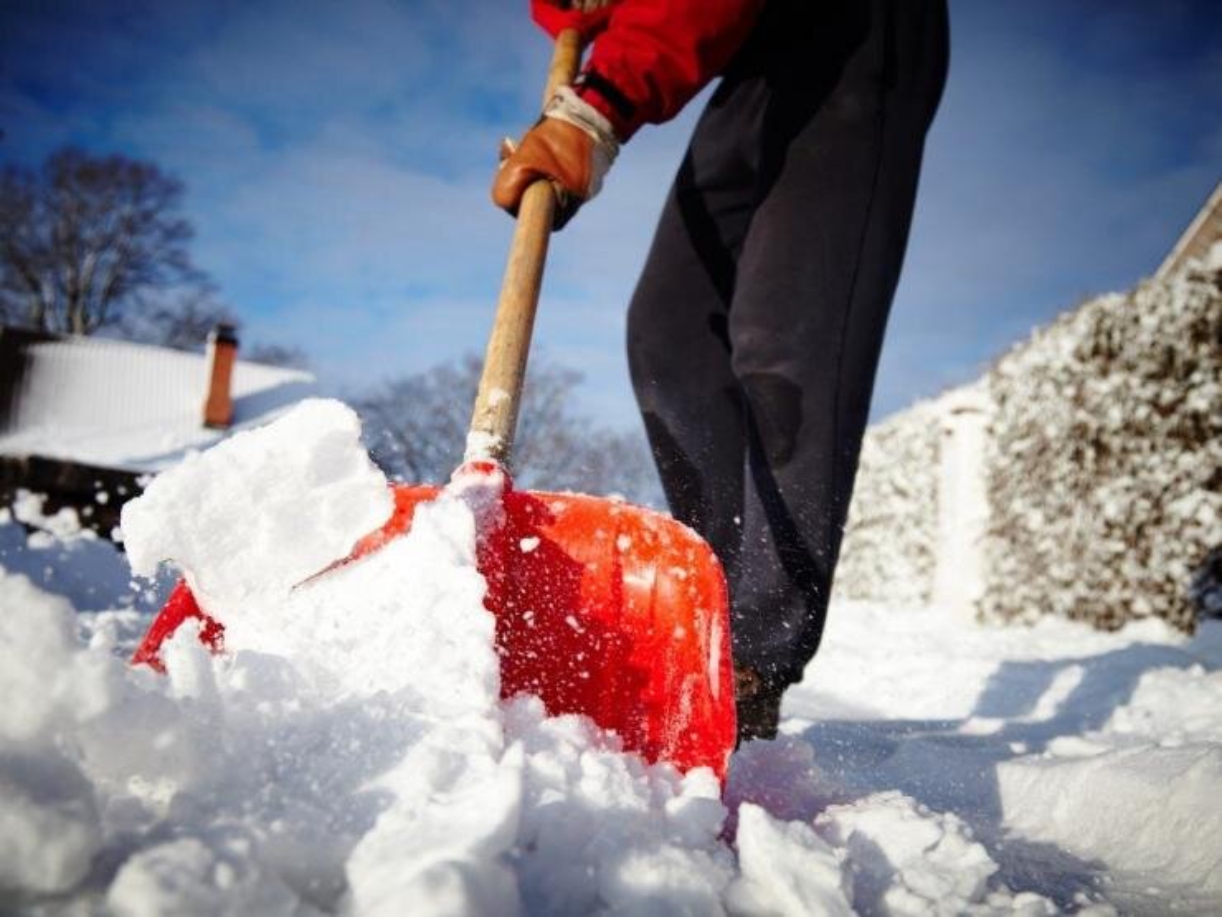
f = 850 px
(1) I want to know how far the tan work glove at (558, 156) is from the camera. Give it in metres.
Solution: About 1.174 metres.
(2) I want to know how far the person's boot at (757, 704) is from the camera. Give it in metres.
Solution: About 1.097 metres.
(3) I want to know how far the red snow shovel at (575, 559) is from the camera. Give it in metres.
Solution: About 0.945 metres.
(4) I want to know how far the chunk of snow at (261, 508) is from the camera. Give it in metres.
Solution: About 0.854 metres.
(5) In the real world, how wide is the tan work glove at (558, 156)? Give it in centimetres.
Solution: Roughly 12.6 centimetres.
